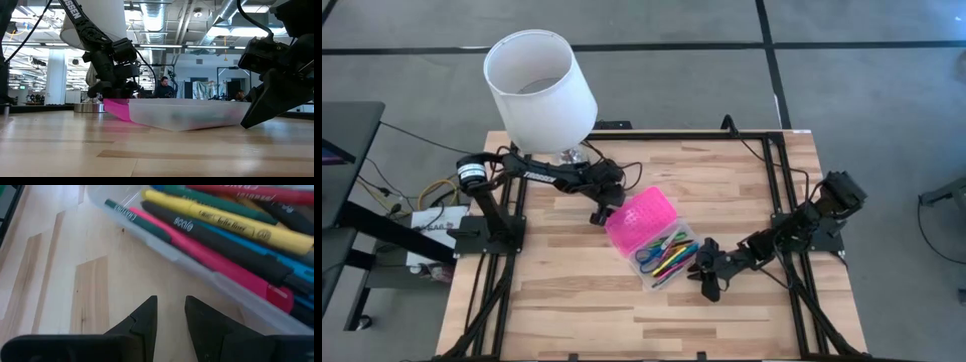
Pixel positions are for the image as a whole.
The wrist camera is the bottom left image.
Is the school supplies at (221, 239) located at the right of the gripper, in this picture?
Yep
